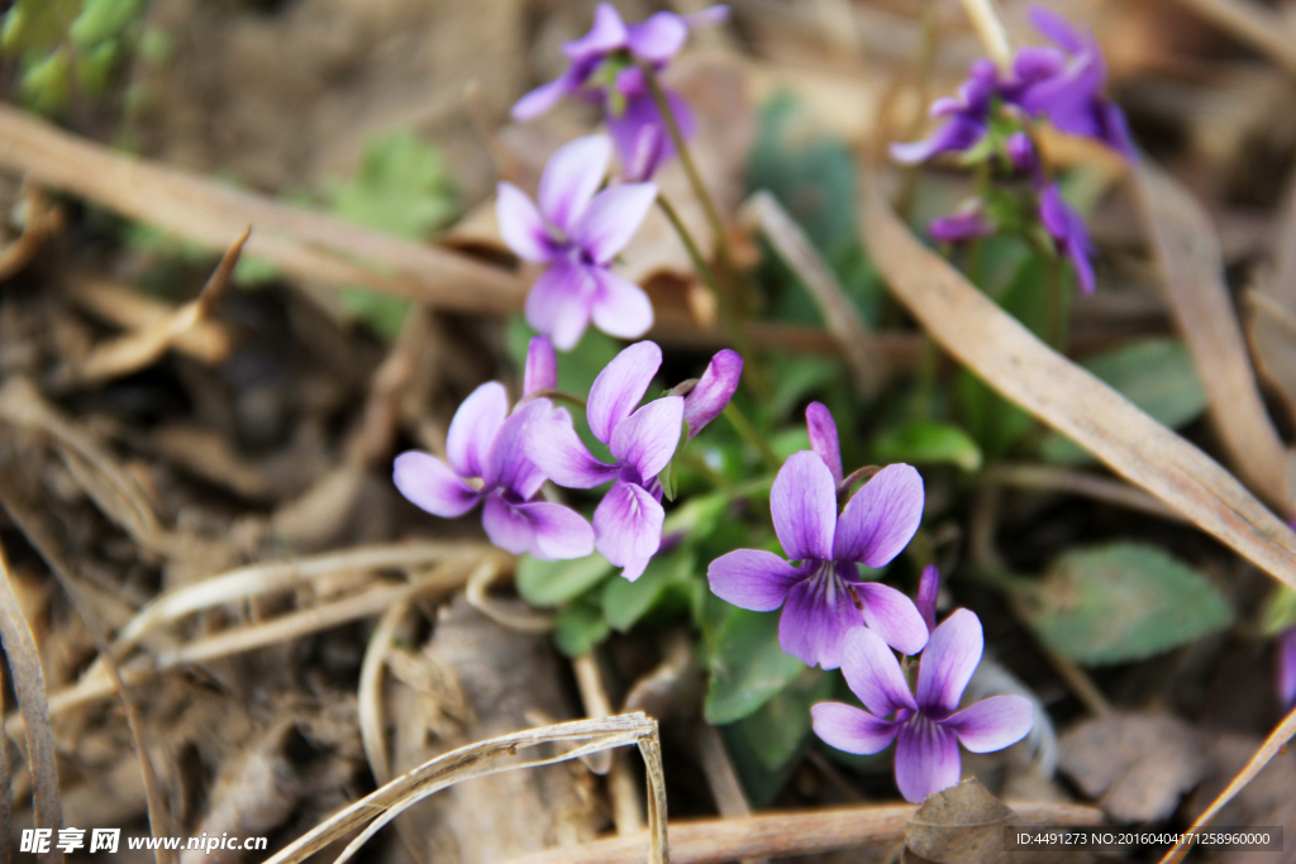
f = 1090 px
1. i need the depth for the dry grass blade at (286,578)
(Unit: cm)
Maybe 10.5 cm.
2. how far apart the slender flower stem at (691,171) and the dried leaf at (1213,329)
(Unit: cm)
5.8 cm or so.
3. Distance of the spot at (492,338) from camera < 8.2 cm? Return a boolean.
False
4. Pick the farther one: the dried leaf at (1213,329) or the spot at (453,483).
The dried leaf at (1213,329), it's more distant.
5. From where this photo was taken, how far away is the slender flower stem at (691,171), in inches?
It's roughly 4.3 in from the lens.
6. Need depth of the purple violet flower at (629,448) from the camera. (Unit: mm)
About 81 mm.
